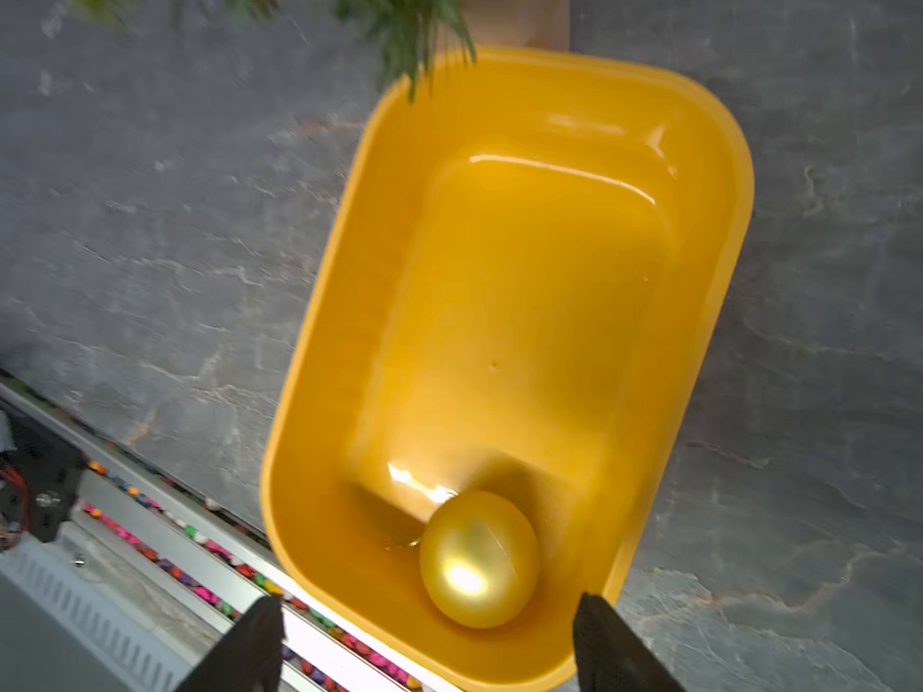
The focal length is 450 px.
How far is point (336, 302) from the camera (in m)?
0.22
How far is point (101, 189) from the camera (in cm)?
36.0
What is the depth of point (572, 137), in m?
0.22
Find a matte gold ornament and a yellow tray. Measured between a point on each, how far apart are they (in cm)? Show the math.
Matte gold ornament: pixel (478, 560), depth ≈ 20.3 cm
Yellow tray: pixel (308, 369), depth ≈ 22.2 cm
Gap in the image plane ≈ 11.6 cm
Depth gap = 22.2 − 20.3 = 1.9 cm
Total distance = √(gap in the image plane² + depth gap²) = √(11.6² + 1.9²) = 11.8 cm
